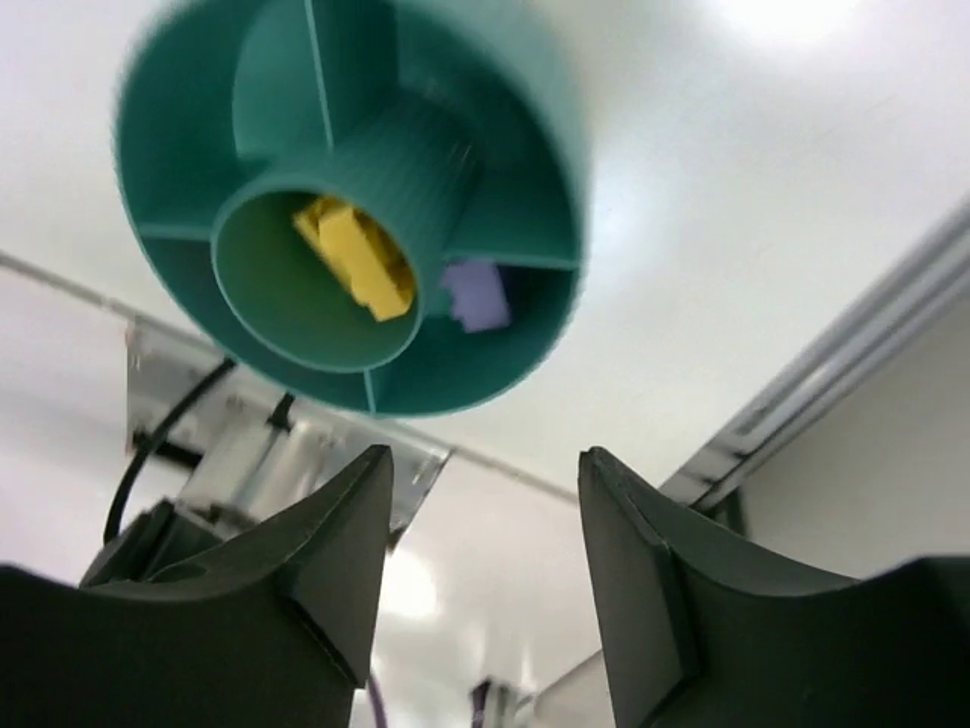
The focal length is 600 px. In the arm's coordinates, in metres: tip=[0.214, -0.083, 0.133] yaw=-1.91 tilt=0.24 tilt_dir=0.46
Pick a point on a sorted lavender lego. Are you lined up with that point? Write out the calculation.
Sorted lavender lego: pixel (478, 293)
Going straight down, the gripper lands at: (546, 204)
Gap right in the image ≈ -0.020 m
Gap up in the image ≈ -0.011 m
Image right, in the arm's axes = (cos(yaw), sin(yaw)) = (cos(-1.91), sin(-1.91)) = (-0.333, -0.943)
Image up, in the arm's axes = (-sin(yaw), cos(yaw)) = (0.943, -0.333)
Move = gap right × image right + gap up × image up = -0.020 × (-0.333, -0.943) + (-0.011) × (0.943, -0.333) = (-0.004, 0.023) m
Target = tip + move = (0.214, -0.083) + (-0.004, 0.023) = (0.210, -0.060) m
Distance to move = √((-0.004)² + 0.023²) = 0.023 m
Lined up (within 0.02 m)? 0.023 ≥ 0.02, so no
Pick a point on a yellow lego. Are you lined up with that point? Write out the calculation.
Yellow lego: pixel (356, 258)
Going straight down, the gripper lands at: (546, 204)
Gap right in the image ≈ -0.040 m
Gap up in the image ≈ 0.035 m, ignoring height (the point only appears below the landing spot because of the viewpoint)
Image right, in the arm's axes = (cos(yaw), sin(yaw)) = (cos(-1.91), sin(-1.91)) = (-0.333, -0.943)
Image up, in the arm's axes = (-sin(yaw), cos(yaw)) = (0.943, -0.333)
Move = gap right × image right + gap up × image up = -0.040 × (-0.333, -0.943) + 0.035 × (0.943, -0.333) = (0.046, 0.026) m
Target = tip + move = (0.214, -0.083) + (0.046, 0.026) = (0.260, -0.057) m
Distance to move = √(0.046² + 0.026²) = 0.053 m
Lined up (within 0.02 m)? 0.053 ≥ 0.02, so no
